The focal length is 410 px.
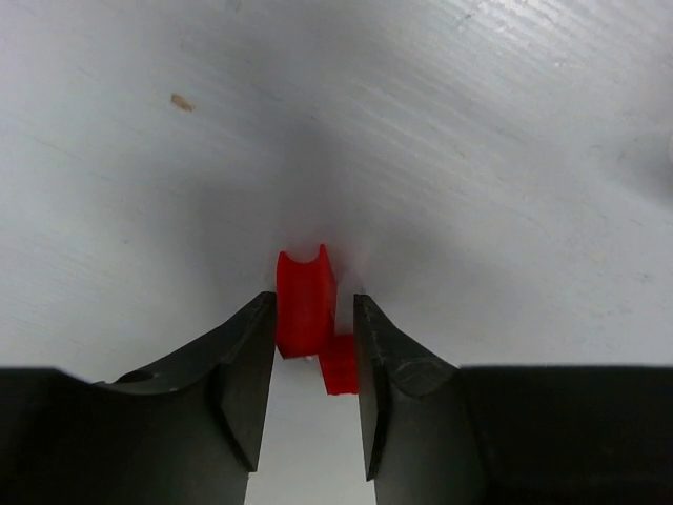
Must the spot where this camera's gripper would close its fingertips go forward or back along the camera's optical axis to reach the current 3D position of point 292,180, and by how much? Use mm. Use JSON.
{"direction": "back", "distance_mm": 23}

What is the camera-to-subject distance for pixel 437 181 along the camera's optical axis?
124mm

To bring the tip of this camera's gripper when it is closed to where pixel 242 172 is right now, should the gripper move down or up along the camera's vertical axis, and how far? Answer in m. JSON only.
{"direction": "up", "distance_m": 0.042}

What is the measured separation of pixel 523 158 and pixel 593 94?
0.023 meters

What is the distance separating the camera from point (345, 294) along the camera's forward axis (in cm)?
15.0

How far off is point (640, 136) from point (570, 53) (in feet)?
0.108

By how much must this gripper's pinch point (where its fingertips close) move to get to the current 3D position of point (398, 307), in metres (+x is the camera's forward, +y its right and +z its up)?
(0.002, 0.031, -0.002)

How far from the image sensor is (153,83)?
0.369 ft

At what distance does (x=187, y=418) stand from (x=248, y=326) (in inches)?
1.85

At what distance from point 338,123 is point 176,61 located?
4.6 centimetres

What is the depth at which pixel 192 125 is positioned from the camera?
0.389ft

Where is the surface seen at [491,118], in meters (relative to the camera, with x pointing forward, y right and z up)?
(0.113, 0.045, 0.038)

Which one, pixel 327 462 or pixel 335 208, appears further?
pixel 327 462

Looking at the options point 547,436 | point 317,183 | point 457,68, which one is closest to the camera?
point 547,436

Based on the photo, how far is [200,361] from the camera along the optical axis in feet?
0.279

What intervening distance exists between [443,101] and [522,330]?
9.2 centimetres

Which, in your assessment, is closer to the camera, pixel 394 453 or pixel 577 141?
pixel 394 453

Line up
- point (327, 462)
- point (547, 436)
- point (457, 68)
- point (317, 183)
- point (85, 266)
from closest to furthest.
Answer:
point (547, 436) → point (457, 68) → point (317, 183) → point (85, 266) → point (327, 462)

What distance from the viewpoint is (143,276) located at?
15.0 centimetres

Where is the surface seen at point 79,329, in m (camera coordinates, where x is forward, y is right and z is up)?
(0.168, -0.102, -0.030)

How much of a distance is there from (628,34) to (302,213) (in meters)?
0.097

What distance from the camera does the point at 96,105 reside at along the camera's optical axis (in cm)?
11.7

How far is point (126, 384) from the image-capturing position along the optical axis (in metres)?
0.069

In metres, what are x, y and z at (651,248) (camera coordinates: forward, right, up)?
(0.132, 0.104, 0.002)

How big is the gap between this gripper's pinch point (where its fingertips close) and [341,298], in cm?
1.0

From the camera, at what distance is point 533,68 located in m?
0.105

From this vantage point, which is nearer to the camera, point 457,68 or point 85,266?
point 457,68
